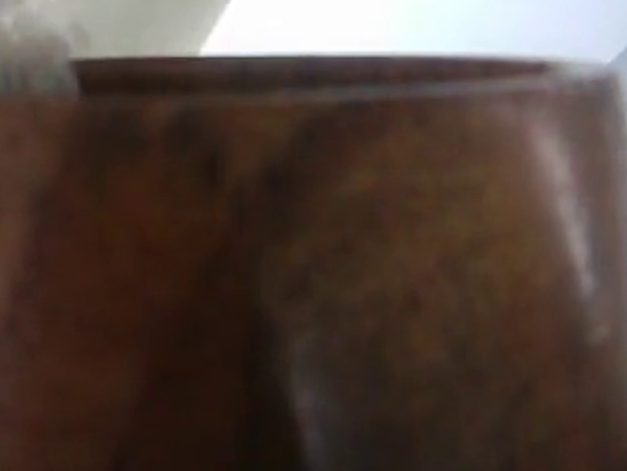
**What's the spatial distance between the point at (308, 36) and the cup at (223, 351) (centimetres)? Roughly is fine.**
Approx. 27 cm

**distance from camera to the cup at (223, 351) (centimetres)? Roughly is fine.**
Approx. 6 cm

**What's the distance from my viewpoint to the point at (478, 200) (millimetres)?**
Approx. 71 mm

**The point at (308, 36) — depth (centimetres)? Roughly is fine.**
Approx. 32 cm

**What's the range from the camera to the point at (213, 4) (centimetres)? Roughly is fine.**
Approx. 18 cm

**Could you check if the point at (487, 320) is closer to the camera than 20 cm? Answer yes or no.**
Yes

